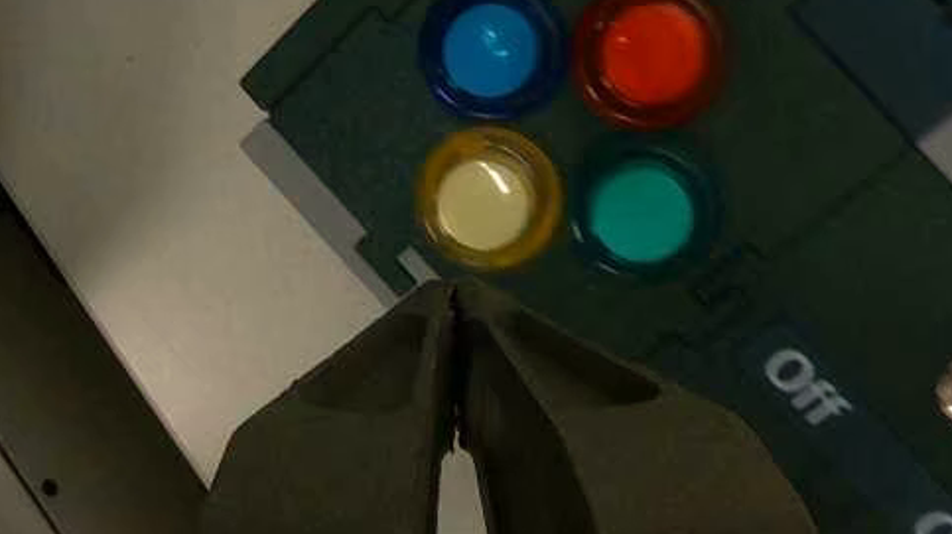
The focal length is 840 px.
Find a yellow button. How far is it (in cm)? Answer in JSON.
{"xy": [487, 196], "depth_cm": 18.5}
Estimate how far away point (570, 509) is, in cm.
7.5
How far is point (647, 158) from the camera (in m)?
0.177
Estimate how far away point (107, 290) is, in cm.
31.6
